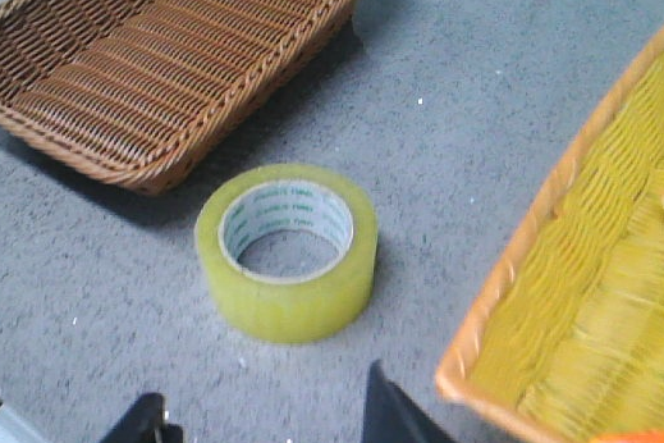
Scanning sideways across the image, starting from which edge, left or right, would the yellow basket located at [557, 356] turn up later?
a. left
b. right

a

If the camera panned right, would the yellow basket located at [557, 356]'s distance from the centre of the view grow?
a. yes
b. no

b

